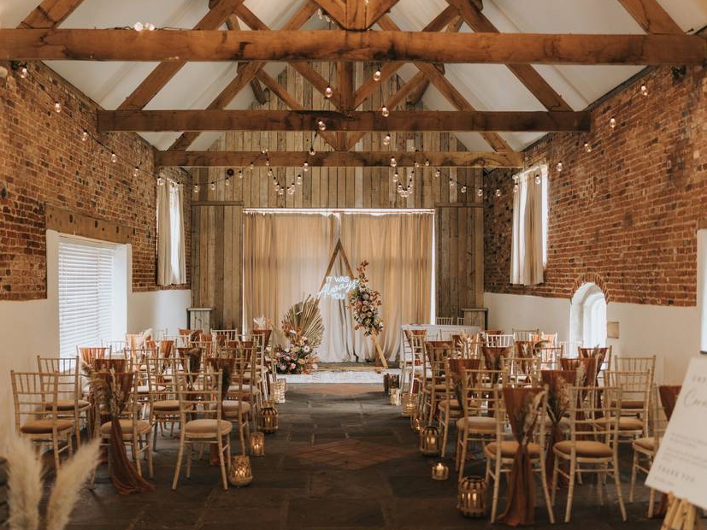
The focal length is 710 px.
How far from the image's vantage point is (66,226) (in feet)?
27.0

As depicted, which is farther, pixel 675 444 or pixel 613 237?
pixel 613 237

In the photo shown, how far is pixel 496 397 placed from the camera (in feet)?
17.5

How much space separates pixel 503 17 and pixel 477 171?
558 cm

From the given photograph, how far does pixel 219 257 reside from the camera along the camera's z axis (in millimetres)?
15147

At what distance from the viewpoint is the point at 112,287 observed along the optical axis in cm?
1045

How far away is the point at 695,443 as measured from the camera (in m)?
2.60

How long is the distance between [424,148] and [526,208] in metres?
3.74

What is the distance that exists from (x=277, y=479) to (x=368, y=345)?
362 inches

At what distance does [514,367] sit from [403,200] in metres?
7.61

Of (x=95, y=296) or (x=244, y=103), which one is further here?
(x=244, y=103)

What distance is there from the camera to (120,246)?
10580 millimetres

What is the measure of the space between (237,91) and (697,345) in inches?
317

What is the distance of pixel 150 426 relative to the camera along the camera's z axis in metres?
6.25

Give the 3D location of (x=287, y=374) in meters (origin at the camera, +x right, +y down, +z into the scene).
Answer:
(-1.19, 1.98, 12.79)

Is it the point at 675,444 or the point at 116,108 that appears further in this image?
the point at 116,108

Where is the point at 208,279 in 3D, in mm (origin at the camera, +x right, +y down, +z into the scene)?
(-3107, 319, 15097)

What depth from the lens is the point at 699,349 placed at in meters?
6.59

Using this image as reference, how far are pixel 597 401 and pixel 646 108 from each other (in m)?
3.27

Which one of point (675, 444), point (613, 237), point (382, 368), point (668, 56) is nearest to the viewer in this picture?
point (675, 444)

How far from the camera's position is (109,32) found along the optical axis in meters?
6.47

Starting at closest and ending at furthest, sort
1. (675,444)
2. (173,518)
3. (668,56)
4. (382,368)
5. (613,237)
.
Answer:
(675,444) → (173,518) → (668,56) → (613,237) → (382,368)

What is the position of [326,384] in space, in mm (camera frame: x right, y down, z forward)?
(-445, 1995, 11861)
